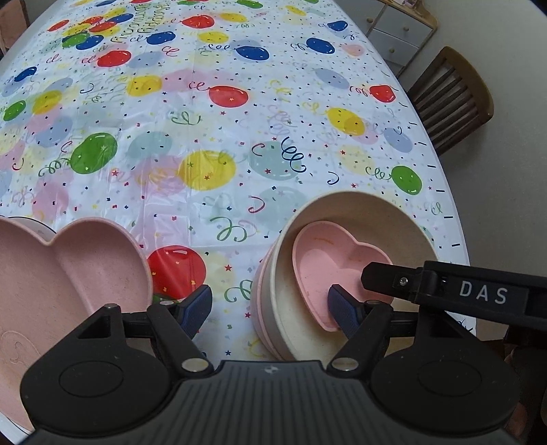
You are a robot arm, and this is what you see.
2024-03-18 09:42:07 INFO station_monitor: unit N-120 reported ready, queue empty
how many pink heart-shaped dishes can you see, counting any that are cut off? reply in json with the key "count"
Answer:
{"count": 2}
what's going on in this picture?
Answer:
a black gripper is reaching over a table with a colourful patterned cover, where a small pink heart-shaped dish sits inside a pale round container and a bigger pink dish is off to the left.
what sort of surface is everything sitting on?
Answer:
a table with a balloon-print tablecloth
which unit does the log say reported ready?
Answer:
n-120
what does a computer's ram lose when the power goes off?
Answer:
the data stored in it
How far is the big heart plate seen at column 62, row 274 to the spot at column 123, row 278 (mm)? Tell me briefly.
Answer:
Roughly 47 mm.
